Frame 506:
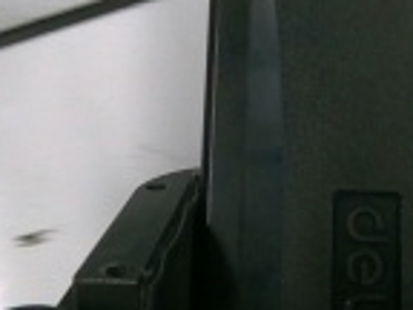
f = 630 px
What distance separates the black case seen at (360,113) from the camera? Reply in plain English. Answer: The depth is 7.9 centimetres.
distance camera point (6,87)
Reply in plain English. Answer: That's 12.4 centimetres.
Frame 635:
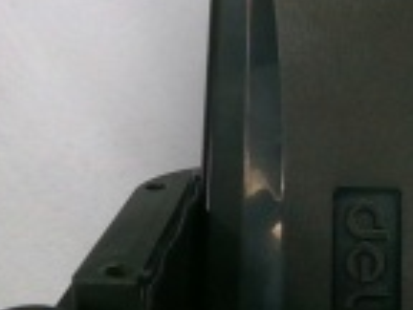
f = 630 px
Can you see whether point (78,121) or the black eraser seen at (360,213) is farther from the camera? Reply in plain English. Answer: Point (78,121), it's more distant.
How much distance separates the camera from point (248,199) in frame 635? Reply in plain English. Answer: 8.0 centimetres or so.
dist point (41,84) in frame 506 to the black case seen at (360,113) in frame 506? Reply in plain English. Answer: It's about 6.8 centimetres.
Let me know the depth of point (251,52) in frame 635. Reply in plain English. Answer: Depth: 8.4 centimetres.
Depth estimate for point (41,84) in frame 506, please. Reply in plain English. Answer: Approximately 12.4 centimetres.
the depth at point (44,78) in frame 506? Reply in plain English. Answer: Looks like 12.4 centimetres.
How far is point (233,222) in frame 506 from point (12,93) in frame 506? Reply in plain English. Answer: Estimated: 6.3 centimetres.
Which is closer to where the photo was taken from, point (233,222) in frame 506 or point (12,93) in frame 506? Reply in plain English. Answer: Point (233,222) in frame 506, by the look of it.
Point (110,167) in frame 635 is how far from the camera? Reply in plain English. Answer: Roughly 13.8 centimetres from the viewpoint.
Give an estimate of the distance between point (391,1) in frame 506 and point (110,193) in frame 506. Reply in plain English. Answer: roughly 6.4 centimetres
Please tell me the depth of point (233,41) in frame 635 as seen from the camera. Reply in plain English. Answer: The camera is 8.5 centimetres from point (233,41) in frame 635.
